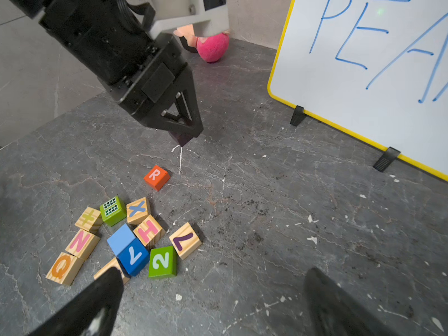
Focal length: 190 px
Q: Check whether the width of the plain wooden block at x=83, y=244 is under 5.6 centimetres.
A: Yes
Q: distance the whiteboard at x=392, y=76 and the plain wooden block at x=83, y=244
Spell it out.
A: Forty-five centimetres
